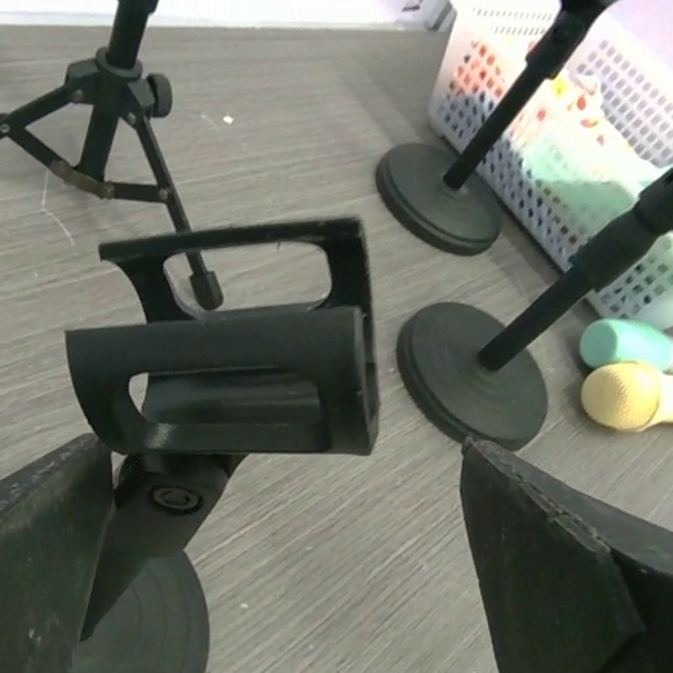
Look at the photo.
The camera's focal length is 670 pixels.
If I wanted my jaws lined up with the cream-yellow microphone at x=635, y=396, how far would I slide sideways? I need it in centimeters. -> 22.7 cm right
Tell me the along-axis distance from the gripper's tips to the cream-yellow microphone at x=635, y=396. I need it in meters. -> 0.189 m
